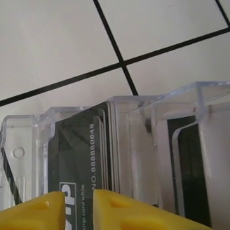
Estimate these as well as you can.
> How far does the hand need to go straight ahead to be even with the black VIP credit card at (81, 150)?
31 millimeters
